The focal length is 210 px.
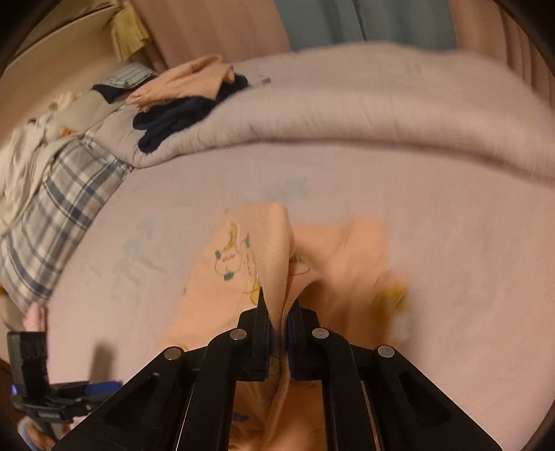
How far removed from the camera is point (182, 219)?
327 millimetres

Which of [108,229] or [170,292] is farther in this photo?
[108,229]

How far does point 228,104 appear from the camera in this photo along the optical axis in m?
0.40

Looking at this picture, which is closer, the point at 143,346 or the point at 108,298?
the point at 143,346

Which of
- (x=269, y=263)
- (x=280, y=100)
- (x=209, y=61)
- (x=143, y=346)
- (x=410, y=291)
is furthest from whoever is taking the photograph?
(x=209, y=61)

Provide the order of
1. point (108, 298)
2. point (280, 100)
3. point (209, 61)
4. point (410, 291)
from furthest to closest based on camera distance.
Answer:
point (209, 61) → point (280, 100) → point (108, 298) → point (410, 291)

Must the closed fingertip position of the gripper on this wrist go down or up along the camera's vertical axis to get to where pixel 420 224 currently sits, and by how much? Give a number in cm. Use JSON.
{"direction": "up", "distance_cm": 5.0}

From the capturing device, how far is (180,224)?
1.045 ft

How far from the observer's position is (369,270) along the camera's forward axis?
17.4 cm

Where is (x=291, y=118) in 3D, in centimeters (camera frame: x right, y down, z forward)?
(2.7, -20.6, 32.9)

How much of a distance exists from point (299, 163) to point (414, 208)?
7.28 inches

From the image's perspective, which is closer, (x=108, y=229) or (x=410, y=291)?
(x=410, y=291)

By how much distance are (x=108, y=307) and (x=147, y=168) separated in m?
0.46

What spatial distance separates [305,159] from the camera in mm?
323

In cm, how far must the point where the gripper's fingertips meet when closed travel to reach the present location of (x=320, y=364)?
6.6

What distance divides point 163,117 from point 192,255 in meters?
0.40

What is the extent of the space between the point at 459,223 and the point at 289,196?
220mm

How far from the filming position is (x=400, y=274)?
0.17 meters

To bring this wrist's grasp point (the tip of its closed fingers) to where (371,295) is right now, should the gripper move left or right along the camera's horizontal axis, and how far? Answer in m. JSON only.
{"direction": "right", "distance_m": 0.079}

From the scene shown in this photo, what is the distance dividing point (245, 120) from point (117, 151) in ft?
1.71

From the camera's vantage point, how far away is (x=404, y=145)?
0.901 feet

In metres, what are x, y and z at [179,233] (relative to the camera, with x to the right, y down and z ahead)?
(-0.147, -0.006, 0.305)

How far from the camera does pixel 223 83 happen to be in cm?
42.4

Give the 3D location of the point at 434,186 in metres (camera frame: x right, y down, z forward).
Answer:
(0.205, -0.065, 0.215)

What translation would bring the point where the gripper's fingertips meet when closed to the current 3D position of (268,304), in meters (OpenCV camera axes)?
(-0.005, -0.005, -0.033)

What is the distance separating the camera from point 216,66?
0.41 metres

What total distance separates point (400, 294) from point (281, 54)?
3.765 feet
